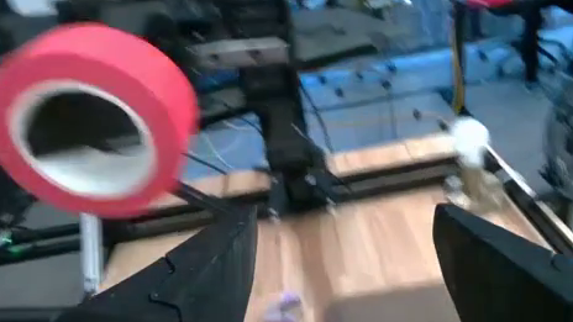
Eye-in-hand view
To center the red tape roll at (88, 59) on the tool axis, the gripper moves 7.7 cm left and 4.0 cm up.
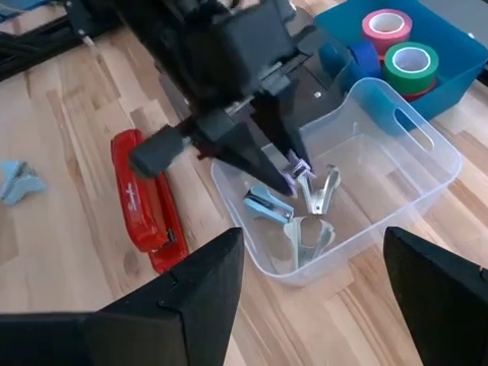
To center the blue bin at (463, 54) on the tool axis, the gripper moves 18.9 cm right and 6.3 cm up.
